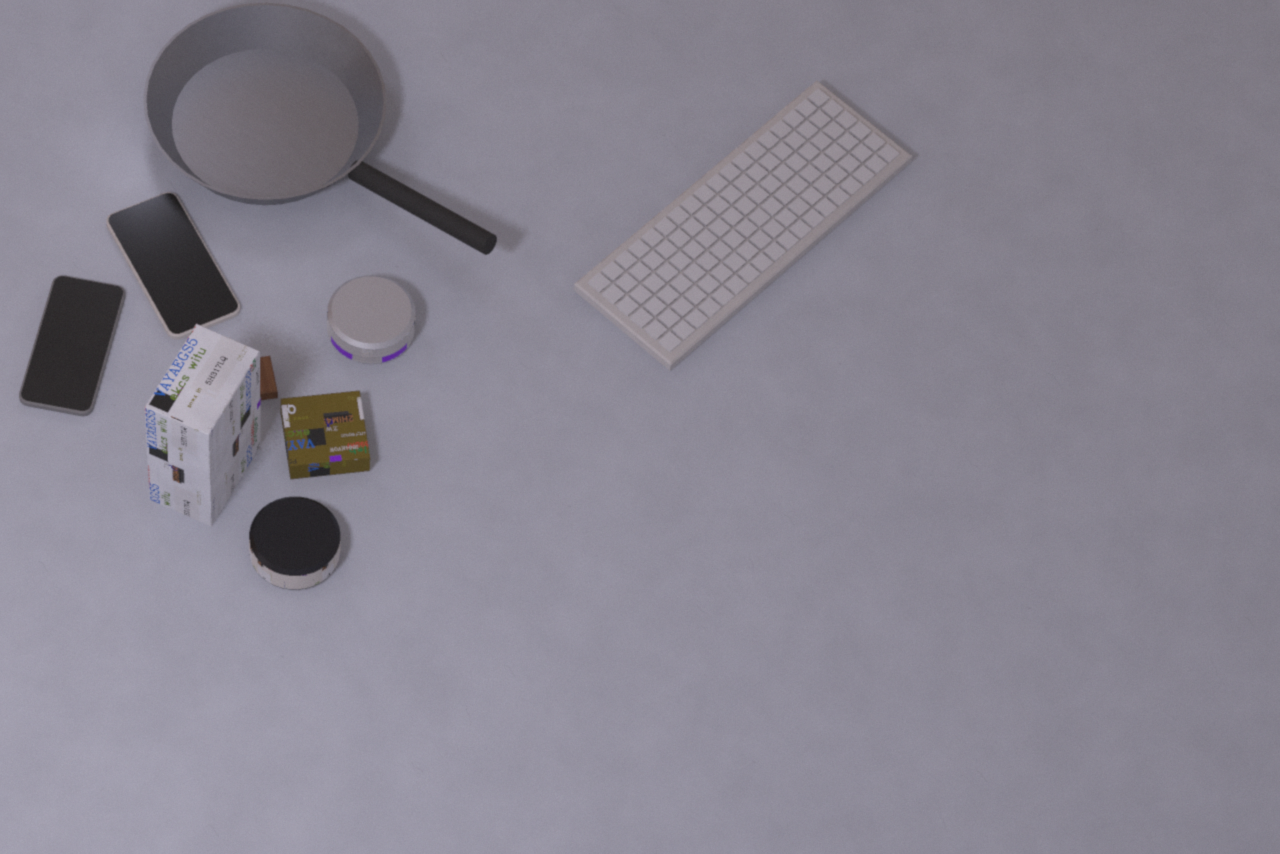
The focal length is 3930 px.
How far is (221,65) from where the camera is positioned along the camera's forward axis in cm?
396.0

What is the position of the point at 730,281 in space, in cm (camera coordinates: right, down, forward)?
(8.9, -14.3, 385.7)

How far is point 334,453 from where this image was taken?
12.170ft

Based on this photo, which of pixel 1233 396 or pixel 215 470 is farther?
pixel 1233 396

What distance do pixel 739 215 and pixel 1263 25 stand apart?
0.621 m

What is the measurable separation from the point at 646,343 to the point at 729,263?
0.411 feet

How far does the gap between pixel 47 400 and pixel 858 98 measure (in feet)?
2.910

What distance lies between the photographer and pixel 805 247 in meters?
3.890

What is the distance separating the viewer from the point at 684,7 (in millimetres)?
4049

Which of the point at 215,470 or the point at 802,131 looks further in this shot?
the point at 802,131

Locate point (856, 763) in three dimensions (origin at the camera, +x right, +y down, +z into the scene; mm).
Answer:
(199, 309, 3613)

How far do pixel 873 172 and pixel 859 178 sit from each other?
18 mm

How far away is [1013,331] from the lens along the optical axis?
3.873 metres

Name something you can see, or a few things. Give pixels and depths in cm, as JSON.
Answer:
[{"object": "pan", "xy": [278, 111], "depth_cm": 393.6}]

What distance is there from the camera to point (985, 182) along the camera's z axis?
3.964 meters

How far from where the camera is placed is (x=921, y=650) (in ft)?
12.073

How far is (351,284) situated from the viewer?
3799 mm
